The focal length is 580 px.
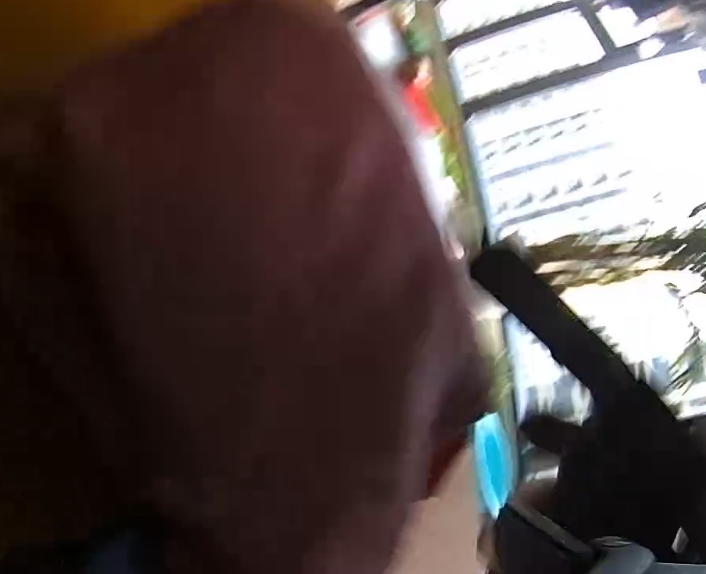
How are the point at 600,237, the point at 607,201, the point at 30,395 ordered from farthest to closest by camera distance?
1. the point at 607,201
2. the point at 600,237
3. the point at 30,395

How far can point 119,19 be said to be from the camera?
20.5 cm

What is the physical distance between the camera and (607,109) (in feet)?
8.92

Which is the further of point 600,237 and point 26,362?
point 600,237

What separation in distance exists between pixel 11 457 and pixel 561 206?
9.187 ft

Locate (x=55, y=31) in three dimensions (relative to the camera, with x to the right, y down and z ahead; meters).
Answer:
(-0.101, -0.092, 0.171)

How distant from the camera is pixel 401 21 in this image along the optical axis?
334.4cm

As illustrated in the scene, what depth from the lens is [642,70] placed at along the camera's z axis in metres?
2.67

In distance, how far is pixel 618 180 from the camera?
2545 mm

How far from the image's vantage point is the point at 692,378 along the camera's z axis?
190.6cm

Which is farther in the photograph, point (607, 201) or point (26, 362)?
point (607, 201)

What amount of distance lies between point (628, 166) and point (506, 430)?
140.7cm

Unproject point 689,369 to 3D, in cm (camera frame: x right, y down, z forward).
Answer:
(126.5, 26.6, 191.8)

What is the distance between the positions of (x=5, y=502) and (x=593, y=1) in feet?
12.43

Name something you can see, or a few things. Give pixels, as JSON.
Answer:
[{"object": "pink garment", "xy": [248, 289]}]

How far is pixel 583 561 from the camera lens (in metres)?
0.09

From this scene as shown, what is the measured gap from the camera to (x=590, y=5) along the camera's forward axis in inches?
120.79

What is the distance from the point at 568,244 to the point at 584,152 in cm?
85.2
